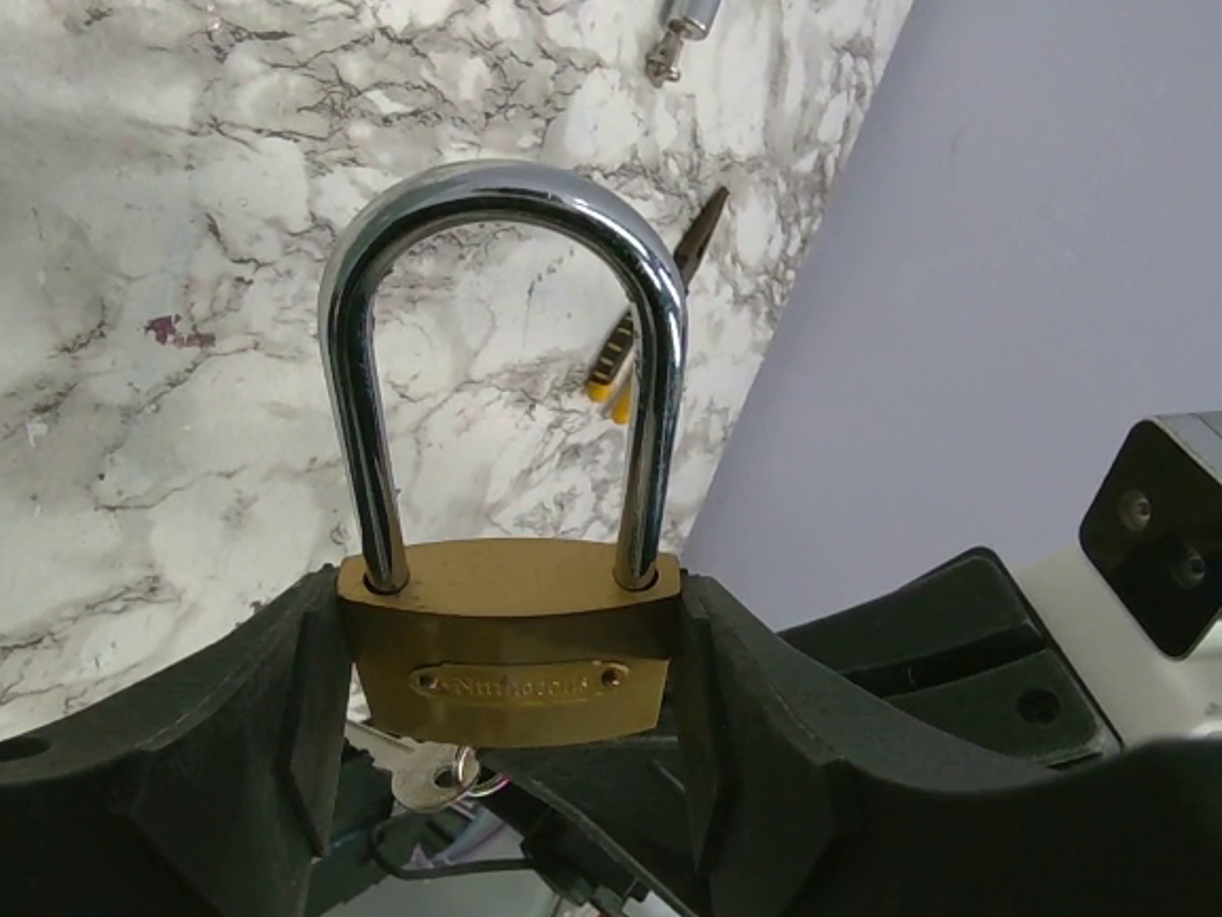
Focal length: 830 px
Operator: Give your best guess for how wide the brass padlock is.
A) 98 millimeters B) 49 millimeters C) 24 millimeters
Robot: B)
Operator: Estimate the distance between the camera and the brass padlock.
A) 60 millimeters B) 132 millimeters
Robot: B)
